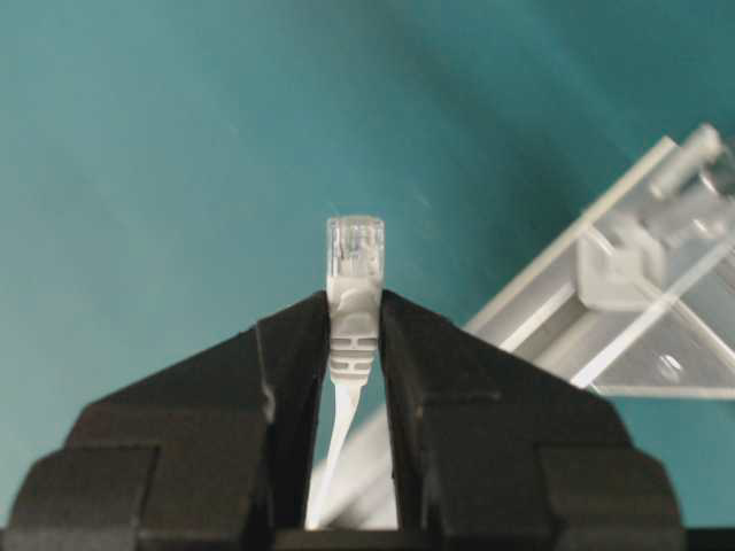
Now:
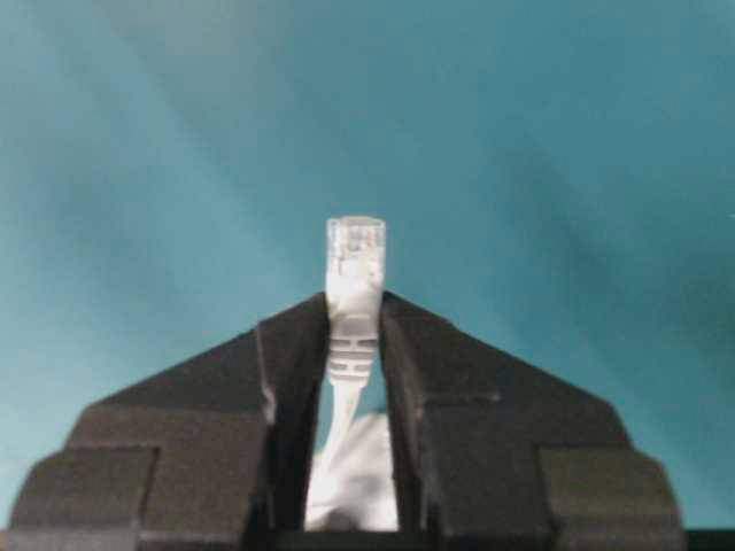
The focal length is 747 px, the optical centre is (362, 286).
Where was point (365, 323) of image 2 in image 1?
moved
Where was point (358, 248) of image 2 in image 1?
moved
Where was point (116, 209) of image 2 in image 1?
out of view
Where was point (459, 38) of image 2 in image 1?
out of view
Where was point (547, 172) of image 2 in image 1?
out of view
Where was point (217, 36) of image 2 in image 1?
out of view
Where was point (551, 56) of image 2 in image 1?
out of view
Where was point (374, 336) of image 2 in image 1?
moved
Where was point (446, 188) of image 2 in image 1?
out of view
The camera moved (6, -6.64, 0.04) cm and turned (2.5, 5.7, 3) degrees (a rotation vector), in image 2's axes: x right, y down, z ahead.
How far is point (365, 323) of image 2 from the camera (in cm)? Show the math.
Match in image 1: it moved, so can't triangulate
Depth by eye ≈ 14.6 cm
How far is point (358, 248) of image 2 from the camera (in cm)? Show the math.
Match in image 1: it moved, so can't triangulate
Depth by eye ≈ 14.3 cm
